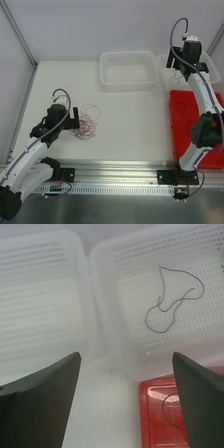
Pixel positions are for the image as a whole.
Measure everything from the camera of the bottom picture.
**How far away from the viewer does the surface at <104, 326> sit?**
The depth is 311 millimeters.

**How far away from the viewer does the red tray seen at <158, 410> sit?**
The depth is 371 millimeters.

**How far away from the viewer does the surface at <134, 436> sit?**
The depth is 385 millimeters.

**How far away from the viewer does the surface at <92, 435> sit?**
The depth is 394 millimeters.

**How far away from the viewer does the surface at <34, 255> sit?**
The depth is 396 millimeters.

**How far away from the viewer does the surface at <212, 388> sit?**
The depth is 77 millimeters.

